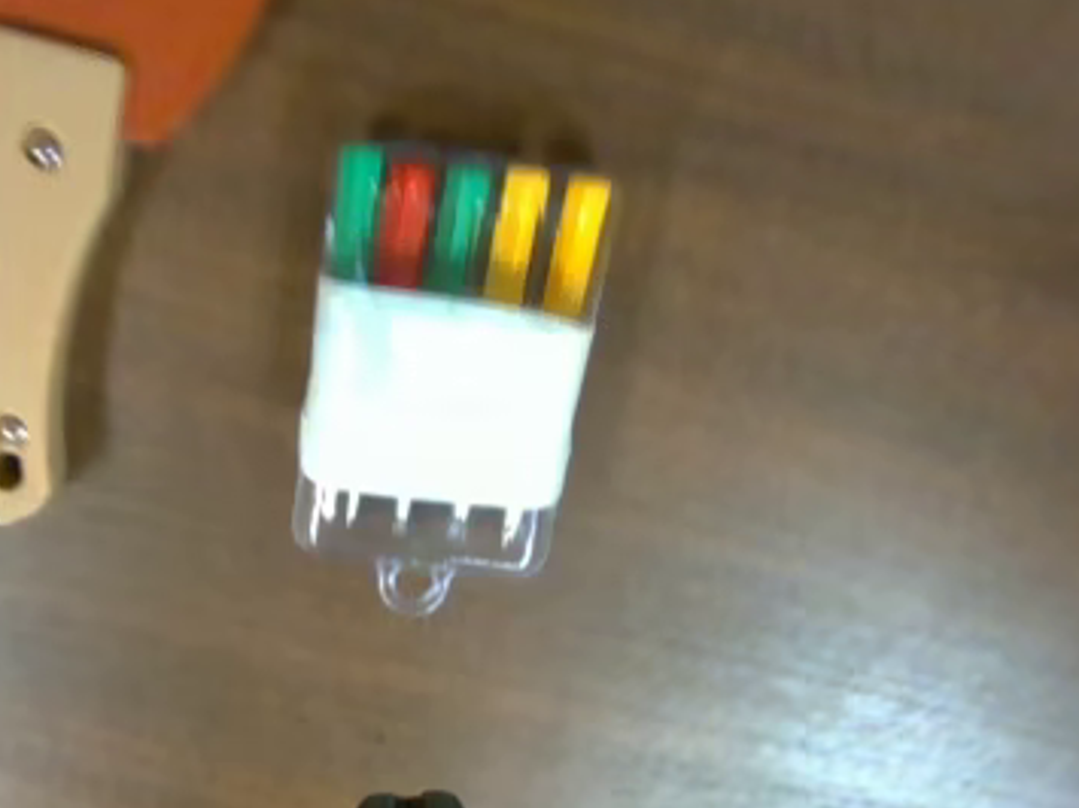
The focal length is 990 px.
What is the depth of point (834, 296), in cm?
26.7
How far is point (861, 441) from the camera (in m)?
0.283
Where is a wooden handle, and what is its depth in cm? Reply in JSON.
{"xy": [47, 95], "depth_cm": 23.3}
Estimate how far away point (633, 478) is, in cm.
28.9
